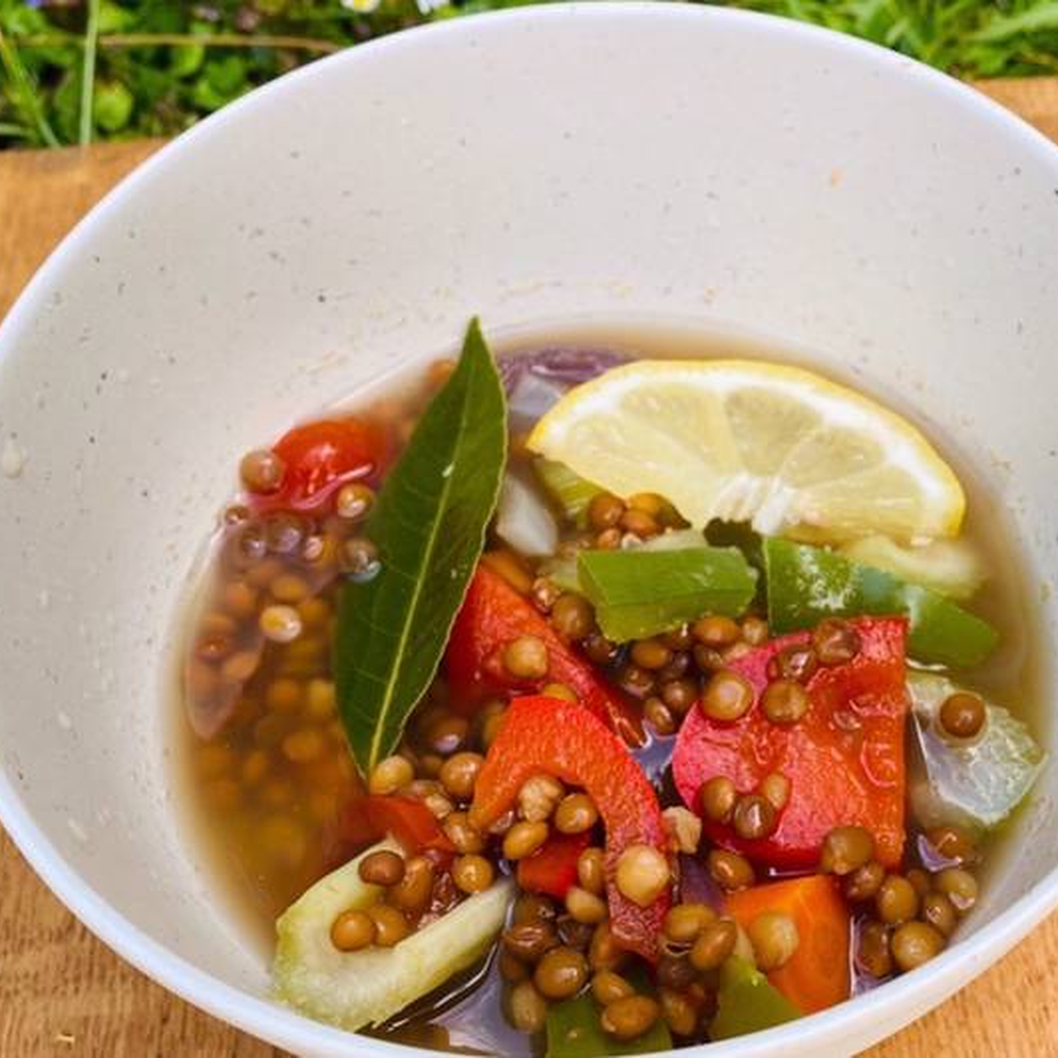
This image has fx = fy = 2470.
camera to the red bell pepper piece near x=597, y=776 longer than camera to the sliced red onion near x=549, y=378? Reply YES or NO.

NO

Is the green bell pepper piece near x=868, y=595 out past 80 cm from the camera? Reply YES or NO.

NO

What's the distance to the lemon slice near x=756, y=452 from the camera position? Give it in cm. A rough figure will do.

roughly 33 cm

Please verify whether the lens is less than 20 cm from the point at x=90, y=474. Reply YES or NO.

NO

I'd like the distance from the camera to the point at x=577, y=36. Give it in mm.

roughly 325 mm

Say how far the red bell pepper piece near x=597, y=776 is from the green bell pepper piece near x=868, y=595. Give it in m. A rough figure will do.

roughly 0.04 m

